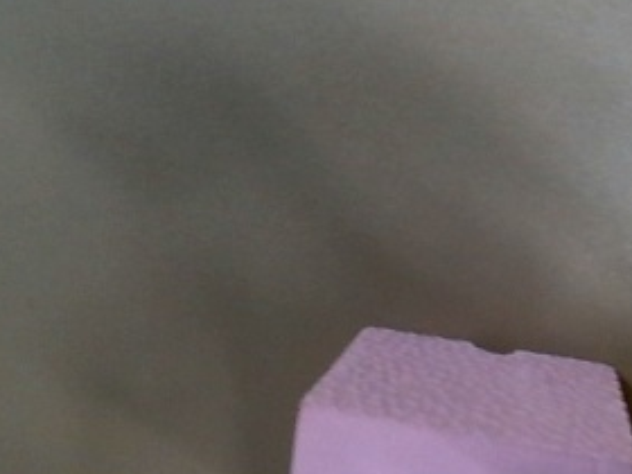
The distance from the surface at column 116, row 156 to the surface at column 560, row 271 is 4.4 inches.
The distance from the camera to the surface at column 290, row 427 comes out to 8.7 inches.
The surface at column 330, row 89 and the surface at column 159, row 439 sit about 3.8 inches from each other.
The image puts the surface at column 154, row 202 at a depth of 8.7 inches.
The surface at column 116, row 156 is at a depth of 8.7 inches.
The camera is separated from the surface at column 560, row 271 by 7.8 inches.
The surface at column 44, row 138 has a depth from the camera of 8.9 inches.
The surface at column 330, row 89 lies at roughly 8.1 inches from the camera.
